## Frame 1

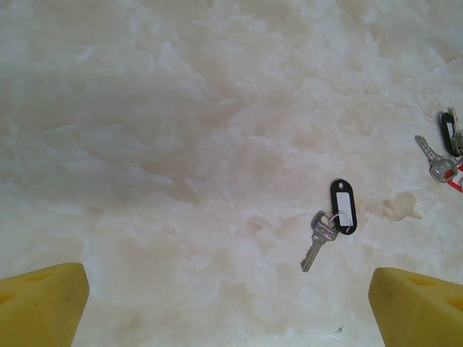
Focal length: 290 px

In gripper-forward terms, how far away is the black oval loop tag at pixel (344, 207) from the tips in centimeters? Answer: 14.6 centimetres
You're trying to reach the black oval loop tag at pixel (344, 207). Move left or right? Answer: Right
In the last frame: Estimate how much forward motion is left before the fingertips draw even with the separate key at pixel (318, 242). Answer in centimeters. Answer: 12.3 centimetres
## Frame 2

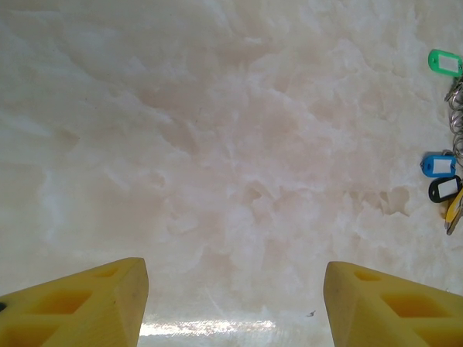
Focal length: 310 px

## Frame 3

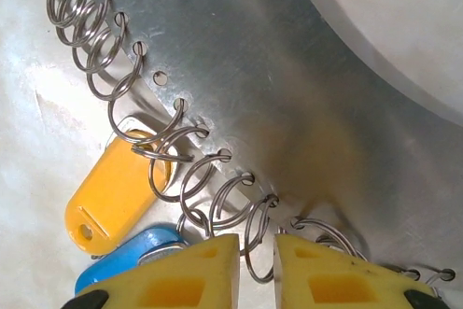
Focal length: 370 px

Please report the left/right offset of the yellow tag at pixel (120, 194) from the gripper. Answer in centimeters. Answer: 4.3 centimetres left
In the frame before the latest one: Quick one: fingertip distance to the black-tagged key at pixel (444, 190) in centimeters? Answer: 30.2 centimetres
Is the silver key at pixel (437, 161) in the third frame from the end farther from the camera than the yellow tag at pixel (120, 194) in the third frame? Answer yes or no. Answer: Yes
